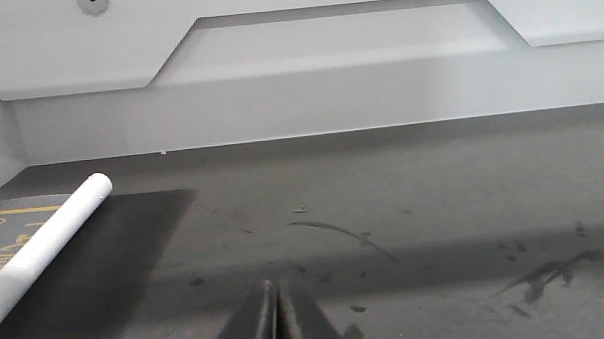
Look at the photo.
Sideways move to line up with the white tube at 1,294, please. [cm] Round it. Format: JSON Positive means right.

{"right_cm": -24}

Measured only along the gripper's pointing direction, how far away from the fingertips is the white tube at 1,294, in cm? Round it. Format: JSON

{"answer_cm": 28}

